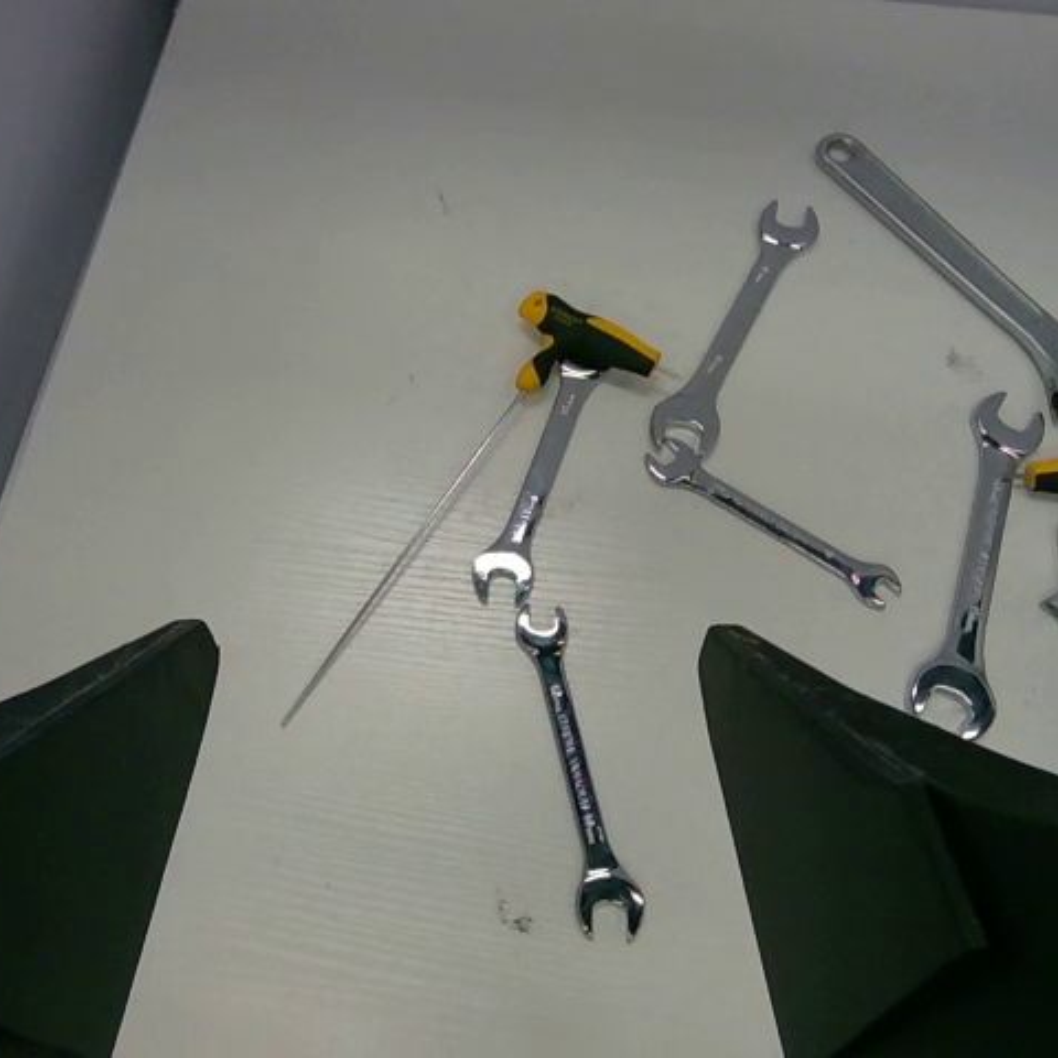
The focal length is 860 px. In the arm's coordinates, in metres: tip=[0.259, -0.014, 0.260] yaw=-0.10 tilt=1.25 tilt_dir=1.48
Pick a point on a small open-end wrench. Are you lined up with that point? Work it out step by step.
Small open-end wrench: pixel (578, 772)
Where the gripper would land, going straight down: (480, 784)
Offset right in the image ≈ 0.043 m
Offset up in the image ≈ 0.004 m
Image right, in the arm's axes = (cos(yaw), sin(yaw)) = (cos(-0.10), sin(-0.10)) = (0.995, -0.100)
Image up, in the arm's axes = (-sin(yaw), cos(yaw)) = (0.100, 0.995)
Move = offset right × image right + offset up × image up = 0.043 × (0.995, -0.100) + 0.004 × (0.100, 0.995) = (0.043, 0.000) m
New position = tip + move = (0.259, -0.014) + (0.043, 0.000) = (0.302, -0.014) m
Distance to move = √(0.043² + 0.000²) = 0.043 m
Lined up (within 0.02 m)? 0.043 ≥ 0.02, so no
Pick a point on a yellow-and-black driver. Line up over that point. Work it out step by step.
Yellow-and-black driver: pixel (583, 342)
Where the gripper would land, going straight down: (480, 784)
Offset right in the image ≈ 0.050 m
Offset up in the image ≈ 0.213 m
Image right, in the arm's axes = (cos(yaw), sin(yaw)) = (cos(-0.10), sin(-0.10)) = (0.995, -0.100)
Image up, in the arm's axes = (-sin(yaw), cos(yaw)) = (0.100, 0.995)
Move = offset right × image right + offset up × image up = 0.050 × (0.995, -0.100) + 0.213 × (0.100, 0.995) = (0.071, 0.207) m
New position = tip + move = (0.259, -0.014) + (0.071, 0.207) = (0.330, 0.193) m
Distance to move = √(0.071² + 0.207²) = 0.219 m
Lined up before the move (within 0.02 m)? 0.219 ≥ 0.02, so no
